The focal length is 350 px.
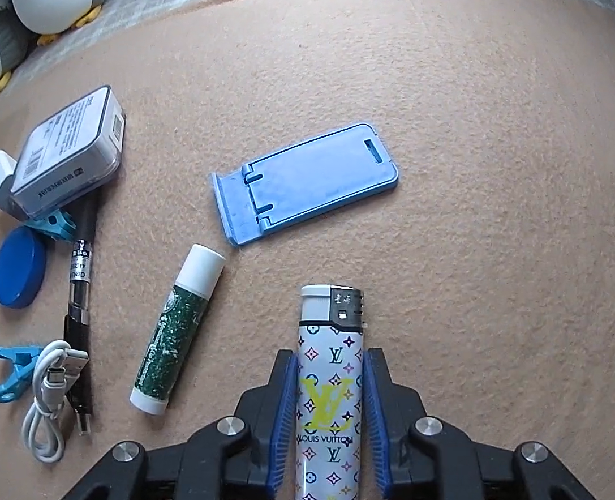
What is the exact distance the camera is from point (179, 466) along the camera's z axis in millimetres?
66

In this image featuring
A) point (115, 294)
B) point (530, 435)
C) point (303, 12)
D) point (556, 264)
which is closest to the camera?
point (530, 435)

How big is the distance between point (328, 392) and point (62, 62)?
0.378 meters

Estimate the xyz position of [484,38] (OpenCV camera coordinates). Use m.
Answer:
(0.113, -0.141, 0.176)

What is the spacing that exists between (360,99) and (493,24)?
13.2cm

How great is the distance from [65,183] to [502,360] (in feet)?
0.728

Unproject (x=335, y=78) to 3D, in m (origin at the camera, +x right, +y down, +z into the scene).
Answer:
(0.014, -0.094, 0.175)

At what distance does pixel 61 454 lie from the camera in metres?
0.124

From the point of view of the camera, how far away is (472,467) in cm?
5.7

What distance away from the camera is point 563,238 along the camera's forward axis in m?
0.128

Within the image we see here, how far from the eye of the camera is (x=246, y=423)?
75 millimetres

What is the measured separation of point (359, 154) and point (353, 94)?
0.043 metres

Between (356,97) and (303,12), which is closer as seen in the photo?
(356,97)

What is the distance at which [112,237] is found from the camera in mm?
161

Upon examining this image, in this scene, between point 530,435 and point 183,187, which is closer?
point 530,435

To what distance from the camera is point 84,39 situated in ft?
0.857

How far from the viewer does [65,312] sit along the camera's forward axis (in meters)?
0.152

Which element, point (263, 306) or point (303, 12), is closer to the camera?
point (263, 306)

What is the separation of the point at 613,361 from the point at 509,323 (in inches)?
2.42

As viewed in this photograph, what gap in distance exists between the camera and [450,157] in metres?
0.149

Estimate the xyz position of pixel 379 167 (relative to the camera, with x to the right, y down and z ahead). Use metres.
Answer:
(0.031, -0.036, 0.146)

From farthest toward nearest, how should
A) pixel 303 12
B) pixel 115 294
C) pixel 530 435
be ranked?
pixel 303 12
pixel 115 294
pixel 530 435

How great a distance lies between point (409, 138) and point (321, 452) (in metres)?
0.139
